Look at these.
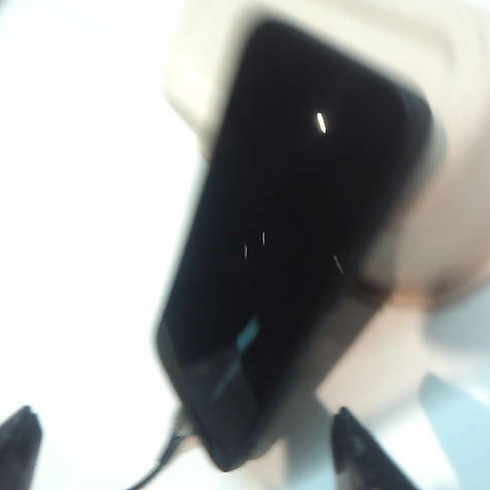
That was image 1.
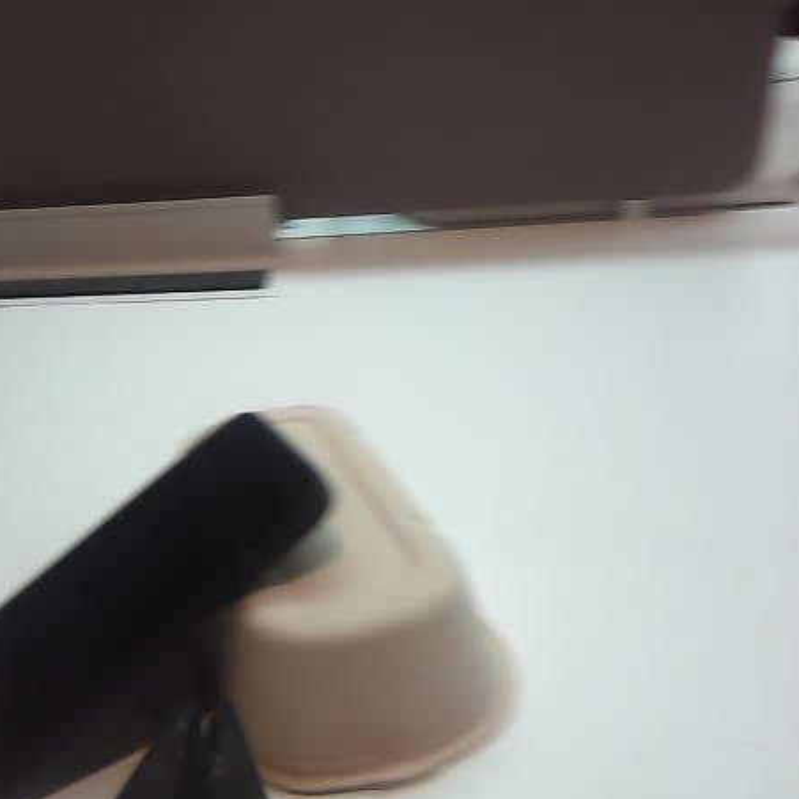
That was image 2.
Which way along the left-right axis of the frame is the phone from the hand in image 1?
Right.
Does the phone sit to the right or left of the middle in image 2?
Left.
